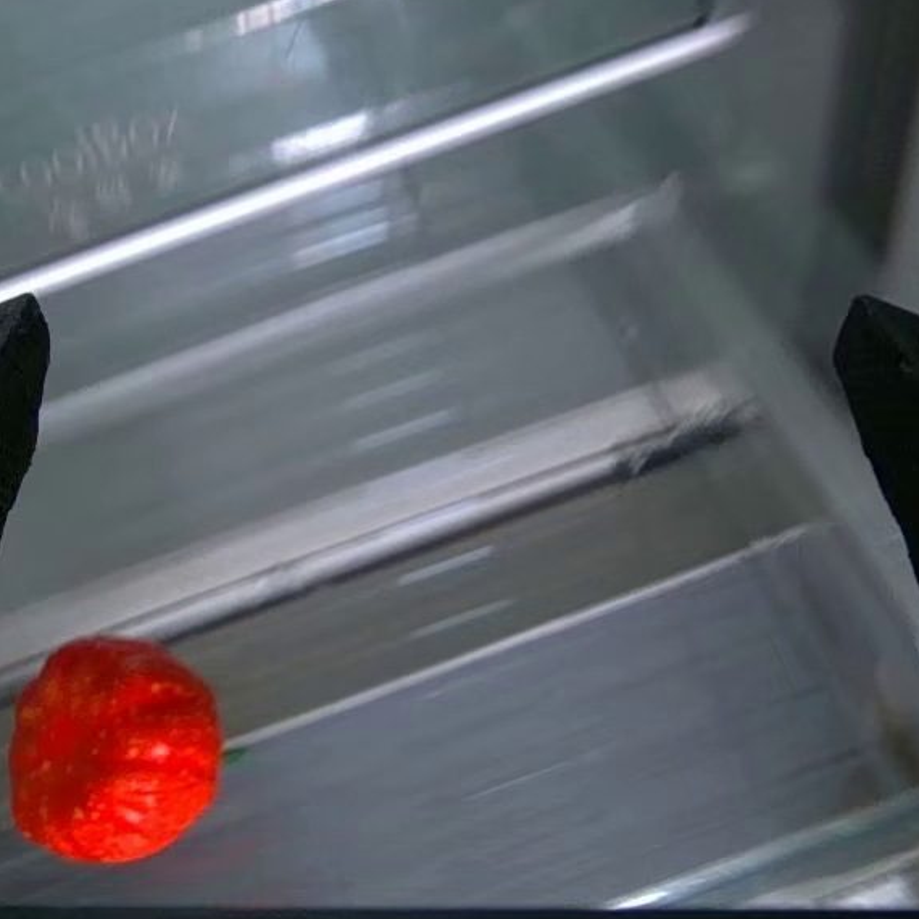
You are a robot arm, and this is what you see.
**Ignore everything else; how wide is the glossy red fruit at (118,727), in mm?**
79 mm.

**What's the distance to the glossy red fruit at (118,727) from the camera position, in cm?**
39.1 cm.

